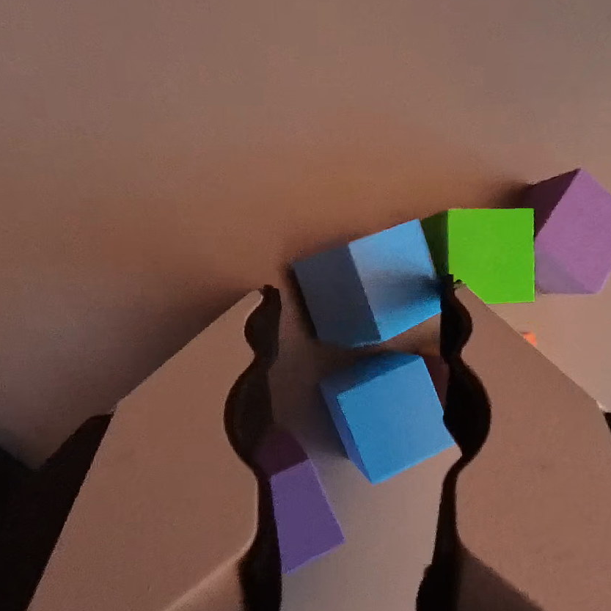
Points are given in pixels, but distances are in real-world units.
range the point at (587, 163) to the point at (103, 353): 156 mm
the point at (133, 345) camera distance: 163 mm
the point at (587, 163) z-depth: 184 mm
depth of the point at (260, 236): 168 mm
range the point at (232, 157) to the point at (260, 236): 22 mm
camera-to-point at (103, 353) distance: 161 mm
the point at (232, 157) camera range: 167 mm
